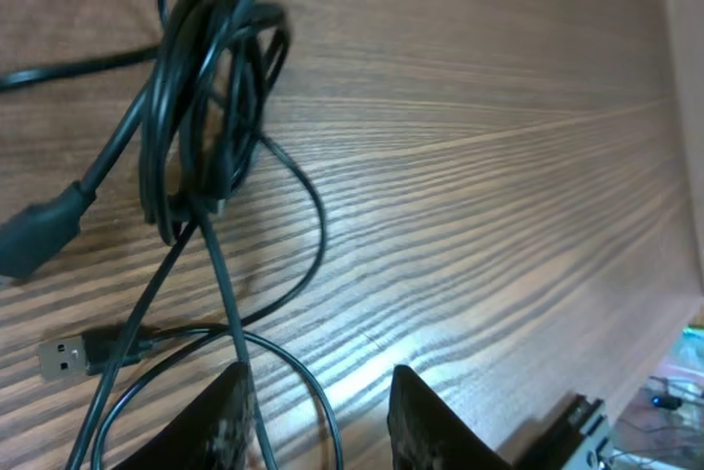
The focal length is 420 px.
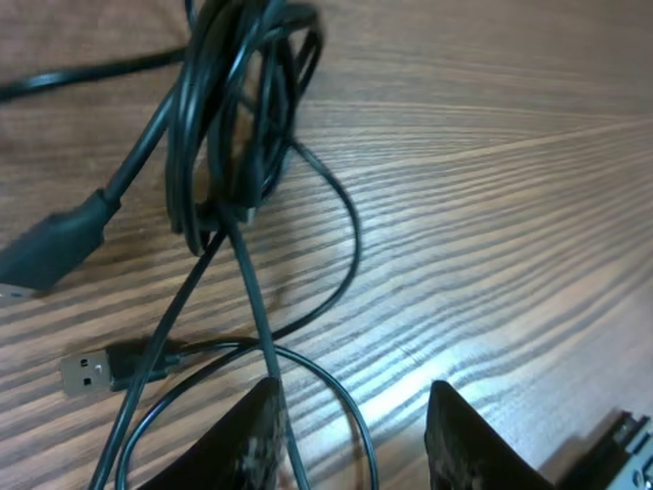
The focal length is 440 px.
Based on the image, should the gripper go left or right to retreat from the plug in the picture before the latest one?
Right.
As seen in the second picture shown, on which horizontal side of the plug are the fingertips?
Right.
